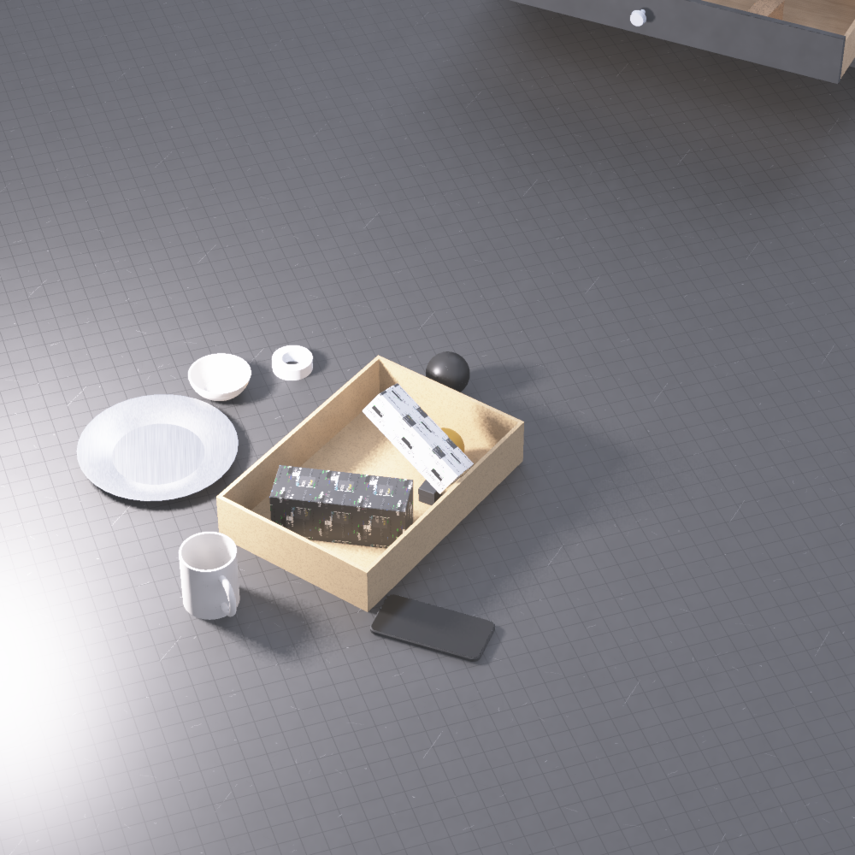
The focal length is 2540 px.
<question>the depth at the surface at (427,422)? (in meters) Leave out the unit.</question>
<answer>3.60</answer>
<question>What's the camera depth reading for the ball at (449,370)? (in meters) Leave out the unit.</question>
<answer>3.76</answer>
<question>Is the surface at (421,14) or is the box at (418,438) the farther one from the camera?</question>
<answer>surface at (421,14)</answer>
<question>Work out how far the phone at (433,627) is from the camera's viewpoint. (in meters) Leave out the unit.</question>
<answer>3.42</answer>
